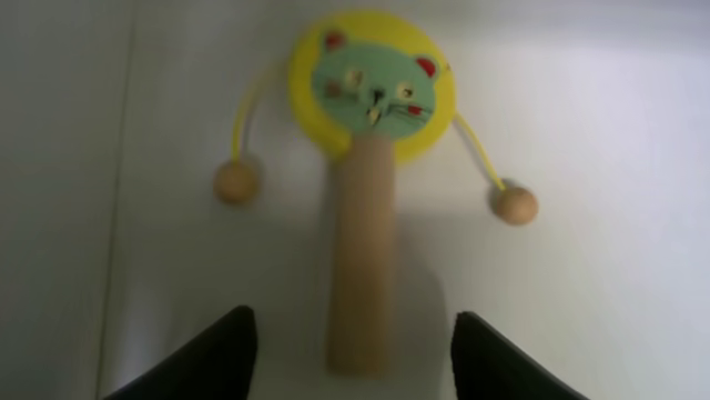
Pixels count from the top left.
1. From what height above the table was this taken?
The camera is at 117 millimetres.
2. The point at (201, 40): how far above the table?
It's 0 millimetres up.
